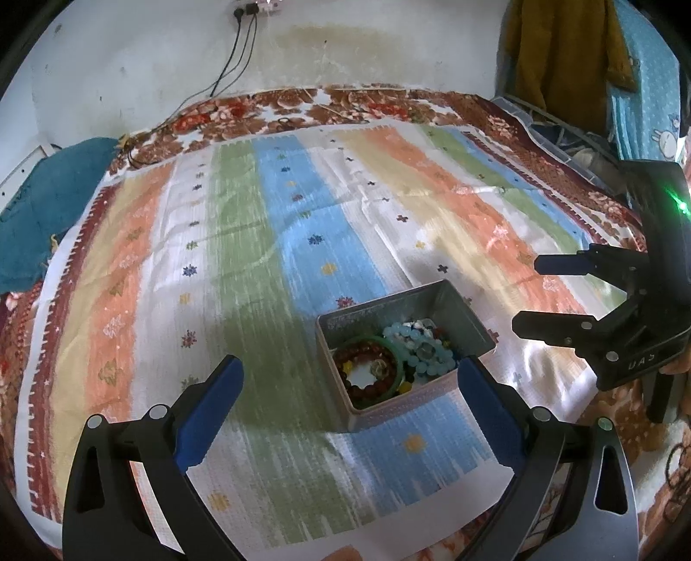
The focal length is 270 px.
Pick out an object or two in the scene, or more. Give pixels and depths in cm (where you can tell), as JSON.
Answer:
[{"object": "teal pillow", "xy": [47, 199]}, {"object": "green bangle", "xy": [399, 367]}, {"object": "dark red bead bracelet", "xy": [360, 352]}, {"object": "striped cloth", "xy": [276, 242], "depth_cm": 37.1}, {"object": "brown floral blanket", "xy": [345, 104], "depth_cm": 76.9}, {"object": "open grey metal tin", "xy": [462, 313], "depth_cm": 24.5}]

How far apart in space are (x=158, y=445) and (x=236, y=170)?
0.571 metres

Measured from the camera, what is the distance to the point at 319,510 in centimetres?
15.9

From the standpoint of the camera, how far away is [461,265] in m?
0.356

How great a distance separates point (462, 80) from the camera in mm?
904

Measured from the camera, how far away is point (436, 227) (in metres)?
0.408

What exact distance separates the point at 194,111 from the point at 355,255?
86.0 centimetres

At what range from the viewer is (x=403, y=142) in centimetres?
65.3

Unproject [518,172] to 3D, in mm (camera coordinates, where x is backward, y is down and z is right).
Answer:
(-656, -353, 528)

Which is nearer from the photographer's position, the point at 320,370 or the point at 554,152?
the point at 320,370

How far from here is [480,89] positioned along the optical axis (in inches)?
37.61

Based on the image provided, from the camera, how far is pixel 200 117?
26.68 inches

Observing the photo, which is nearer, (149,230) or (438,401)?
(438,401)

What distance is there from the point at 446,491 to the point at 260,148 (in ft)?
2.397

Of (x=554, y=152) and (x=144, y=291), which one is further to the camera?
(x=554, y=152)

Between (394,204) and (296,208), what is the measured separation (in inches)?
6.56

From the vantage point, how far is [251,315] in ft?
0.941

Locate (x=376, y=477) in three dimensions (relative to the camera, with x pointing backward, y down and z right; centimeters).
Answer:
(-18.4, 16.5, 2.2)
